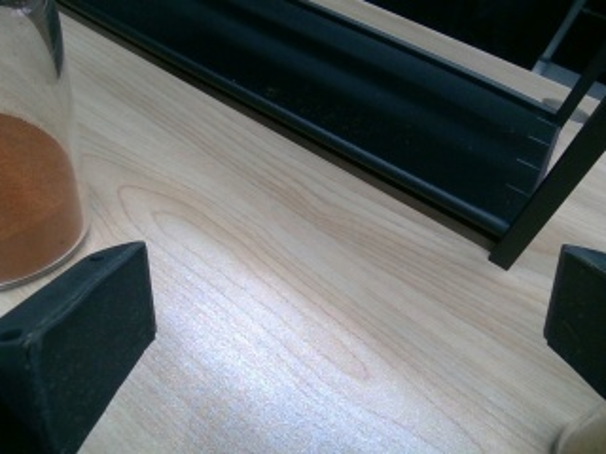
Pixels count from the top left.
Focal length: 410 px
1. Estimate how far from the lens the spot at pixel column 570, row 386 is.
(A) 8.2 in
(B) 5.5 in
A
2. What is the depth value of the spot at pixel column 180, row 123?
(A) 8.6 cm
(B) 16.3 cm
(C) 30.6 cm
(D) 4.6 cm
C
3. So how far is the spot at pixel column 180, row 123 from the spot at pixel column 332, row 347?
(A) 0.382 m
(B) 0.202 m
B
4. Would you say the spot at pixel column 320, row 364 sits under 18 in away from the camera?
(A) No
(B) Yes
B
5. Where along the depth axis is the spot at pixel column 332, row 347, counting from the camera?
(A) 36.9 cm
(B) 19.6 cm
B
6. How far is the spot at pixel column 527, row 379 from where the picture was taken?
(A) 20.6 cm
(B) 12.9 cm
A
